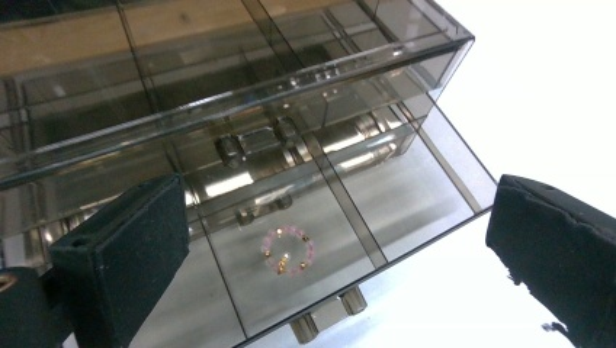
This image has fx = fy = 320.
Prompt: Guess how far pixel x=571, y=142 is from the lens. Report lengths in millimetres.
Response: It's about 266 mm away.

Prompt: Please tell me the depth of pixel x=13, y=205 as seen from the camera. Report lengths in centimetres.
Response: Roughly 10.9 cm from the viewpoint.

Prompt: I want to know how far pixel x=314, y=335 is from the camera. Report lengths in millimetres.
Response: About 135 mm.

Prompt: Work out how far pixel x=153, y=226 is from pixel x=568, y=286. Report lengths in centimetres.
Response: It's about 9.1 cm.

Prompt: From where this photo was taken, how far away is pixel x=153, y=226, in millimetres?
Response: About 71 mm.

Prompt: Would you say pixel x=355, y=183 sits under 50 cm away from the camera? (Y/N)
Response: Y

